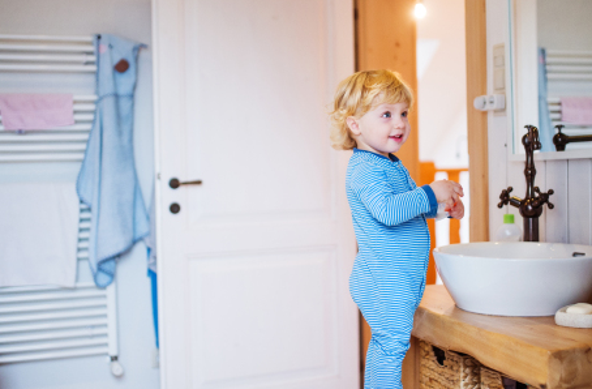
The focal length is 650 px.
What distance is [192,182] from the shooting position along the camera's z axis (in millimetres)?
2475

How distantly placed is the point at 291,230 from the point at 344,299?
37 cm

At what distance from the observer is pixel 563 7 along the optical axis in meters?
1.68

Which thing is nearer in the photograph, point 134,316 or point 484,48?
point 484,48

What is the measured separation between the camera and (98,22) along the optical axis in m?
2.64

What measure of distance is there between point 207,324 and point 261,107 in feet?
2.86

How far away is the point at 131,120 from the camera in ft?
8.69

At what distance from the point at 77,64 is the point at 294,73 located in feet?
2.84

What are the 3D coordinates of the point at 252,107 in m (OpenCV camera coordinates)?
(-0.17, -0.34, 2.56)

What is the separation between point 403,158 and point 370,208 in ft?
4.79

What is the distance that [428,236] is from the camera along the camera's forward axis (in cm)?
146

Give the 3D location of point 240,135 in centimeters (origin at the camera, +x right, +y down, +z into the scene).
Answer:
(-22, -23, 255)

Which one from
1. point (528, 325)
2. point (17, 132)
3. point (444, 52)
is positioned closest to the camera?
point (528, 325)

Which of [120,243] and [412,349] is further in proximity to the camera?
[120,243]

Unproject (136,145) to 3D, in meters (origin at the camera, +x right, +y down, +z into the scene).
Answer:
(-0.66, -0.20, 2.69)

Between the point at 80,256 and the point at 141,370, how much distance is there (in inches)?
21.1

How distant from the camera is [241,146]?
255 cm

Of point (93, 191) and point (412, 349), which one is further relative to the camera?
point (93, 191)

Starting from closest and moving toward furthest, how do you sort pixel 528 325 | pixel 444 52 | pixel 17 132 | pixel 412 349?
pixel 528 325, pixel 412 349, pixel 17 132, pixel 444 52

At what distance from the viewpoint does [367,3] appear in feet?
8.98

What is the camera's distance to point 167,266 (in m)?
2.45

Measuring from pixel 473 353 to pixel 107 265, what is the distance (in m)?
1.73

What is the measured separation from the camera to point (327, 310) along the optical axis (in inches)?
105
